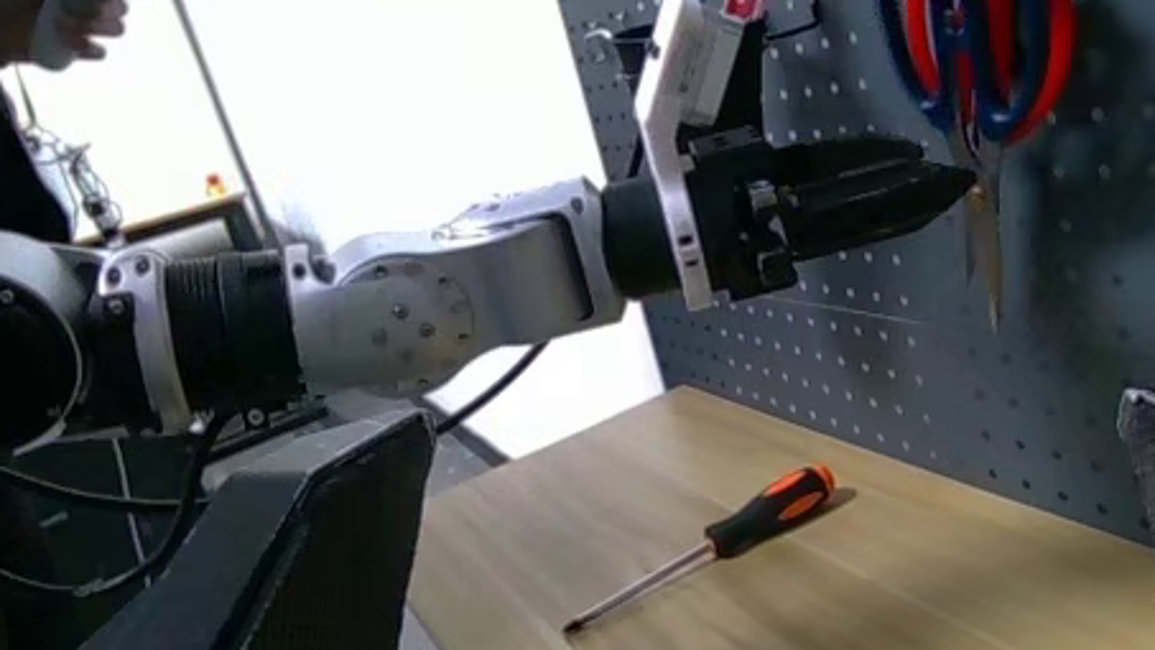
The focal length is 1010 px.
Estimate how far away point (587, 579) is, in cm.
60.6
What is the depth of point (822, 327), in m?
0.654
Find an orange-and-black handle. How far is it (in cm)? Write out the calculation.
Pixel: (791, 500)
Endpoints: (710, 542), (832, 479)
Apparent size = sqrt((832 - 710)^2 + (542 - 479)^2) = 137 px
Physical size ≈ 8.4 cm
Depth = focal length * physical size / apparent size = 1010 * 8.4 / 137 = 61.9 cm
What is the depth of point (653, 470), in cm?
72.6
